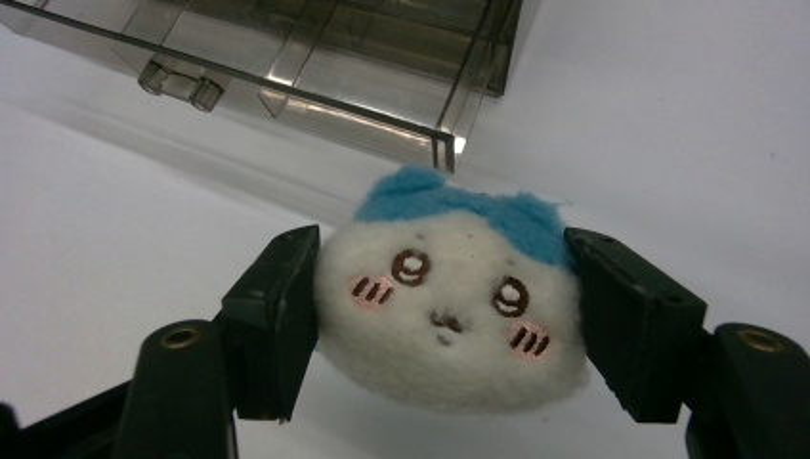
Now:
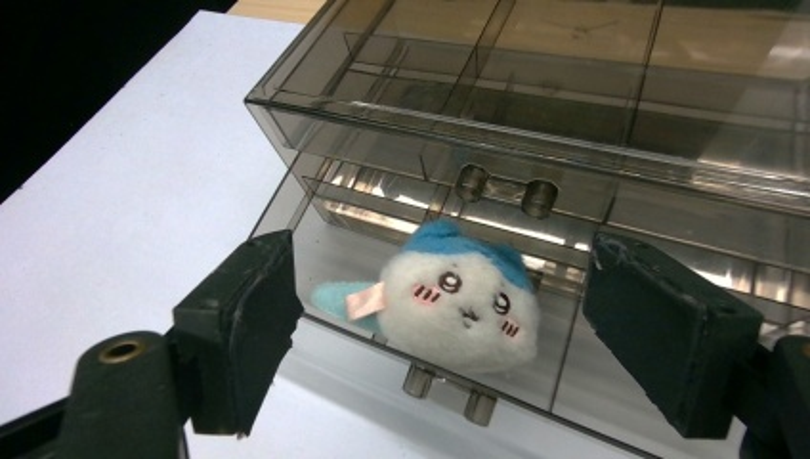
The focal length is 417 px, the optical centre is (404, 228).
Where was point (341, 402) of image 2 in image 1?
[128, 147]
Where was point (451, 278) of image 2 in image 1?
moved
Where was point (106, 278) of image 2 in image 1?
out of view
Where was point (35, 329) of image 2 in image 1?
out of view
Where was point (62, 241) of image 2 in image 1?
out of view
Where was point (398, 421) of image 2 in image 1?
[179, 159]
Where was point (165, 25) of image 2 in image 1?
out of view
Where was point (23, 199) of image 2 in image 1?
out of view
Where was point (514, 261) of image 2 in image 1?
moved
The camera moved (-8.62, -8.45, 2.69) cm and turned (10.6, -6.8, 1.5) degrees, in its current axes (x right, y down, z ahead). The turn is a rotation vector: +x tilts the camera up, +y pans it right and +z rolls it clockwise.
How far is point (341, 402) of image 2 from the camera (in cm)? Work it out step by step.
Same point in image 1: (128, 147)
Lens distortion: small
With the camera's turn undone = (128, 147) rotated by (-10.6, 6.8, -1.5) degrees = (197, 234)
Shift in y = 234 − 402 = -168 px
Pixels from centre = 234 − 228 = 6 px
Depth = (focal length × move down − pixels from centre × move ahead) ÷ shift = (417 × (-8.45) − 6 × 2.69) ÷ (-168) = (-3523.65 − 16.14) ÷ (-168) = -3539.79 ÷ (-168) = 21.1 cm
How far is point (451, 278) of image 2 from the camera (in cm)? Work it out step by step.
Same point in image 1: it moved, so can't triangulate
Depth ≈ 15.2 cm
